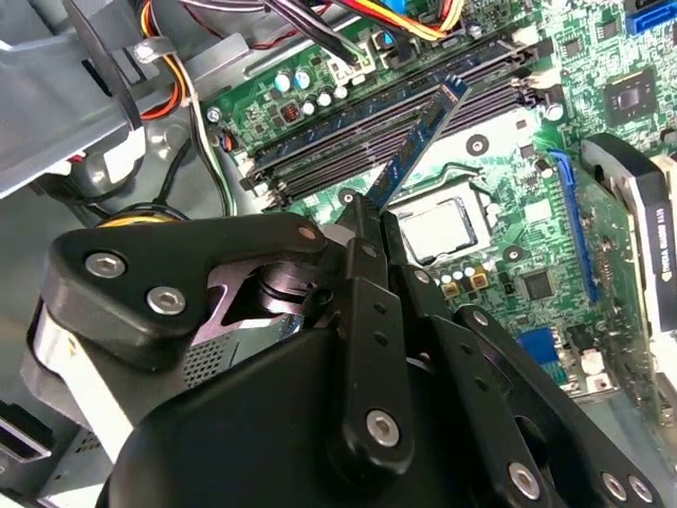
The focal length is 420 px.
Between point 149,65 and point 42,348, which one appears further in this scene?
point 149,65

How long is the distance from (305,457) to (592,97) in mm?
215

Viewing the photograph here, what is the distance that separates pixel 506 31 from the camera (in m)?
0.183

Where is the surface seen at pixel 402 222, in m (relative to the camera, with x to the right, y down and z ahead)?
(0.038, -0.016, 0.242)

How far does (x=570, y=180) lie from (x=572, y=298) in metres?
0.096

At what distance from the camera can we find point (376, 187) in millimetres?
171

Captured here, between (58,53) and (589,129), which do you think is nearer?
(58,53)

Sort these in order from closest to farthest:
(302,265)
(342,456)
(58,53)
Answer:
(342,456)
(302,265)
(58,53)

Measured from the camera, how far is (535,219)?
239 millimetres

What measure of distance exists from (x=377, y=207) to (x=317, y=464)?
0.114 meters

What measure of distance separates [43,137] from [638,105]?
0.248 m

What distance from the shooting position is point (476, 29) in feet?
0.583

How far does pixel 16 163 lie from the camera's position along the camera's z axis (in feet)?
0.376

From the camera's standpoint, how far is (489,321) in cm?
12.3

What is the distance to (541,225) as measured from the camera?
0.241m

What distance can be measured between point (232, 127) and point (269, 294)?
0.139 metres

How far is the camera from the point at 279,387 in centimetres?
7.2

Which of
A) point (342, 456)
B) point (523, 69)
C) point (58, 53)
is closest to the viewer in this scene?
point (342, 456)

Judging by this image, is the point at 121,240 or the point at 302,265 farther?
the point at 302,265

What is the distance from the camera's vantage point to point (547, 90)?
18.4 cm

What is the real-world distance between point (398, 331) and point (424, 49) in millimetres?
156

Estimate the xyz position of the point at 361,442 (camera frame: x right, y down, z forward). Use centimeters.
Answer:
(0.4, 2.8, 6.1)

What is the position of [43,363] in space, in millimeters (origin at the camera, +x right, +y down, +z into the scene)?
(-56, 21, 79)
